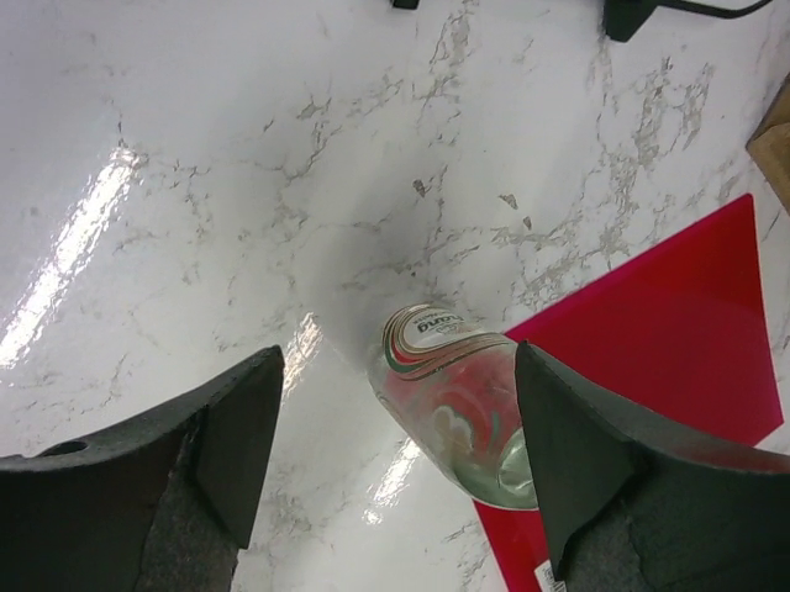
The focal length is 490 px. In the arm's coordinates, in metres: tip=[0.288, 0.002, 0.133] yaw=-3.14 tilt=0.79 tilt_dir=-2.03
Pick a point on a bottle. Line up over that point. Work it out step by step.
Bottle: at (440, 370)
Going straight down, the gripper lands at: (305, 292)
Error right in the image ≈ 0.036 m
Error up in the image ≈ -0.022 m
Image right, in the arm's axes = (cos(yaw), sin(yaw)) = (cos(-3.14), sin(-3.14)) = (-1.000, -0.002)
Image up, in the arm's axes = (-sin(yaw), cos(yaw)) = (0.002, -1.000)
Move = error right × image right + error up × image up = 0.036 × (-1.000, -0.002) + (-0.022) × (0.002, -1.000) = (-0.036, 0.022) m
New position = tip + move = (0.288, 0.002) + (-0.036, 0.022) = (0.252, 0.024) m
Length of the move = √((-0.036)² + 0.022²) = 0.042 m
Lined up before moving (within 0.02 m)? 0.042 ≥ 0.02, so no
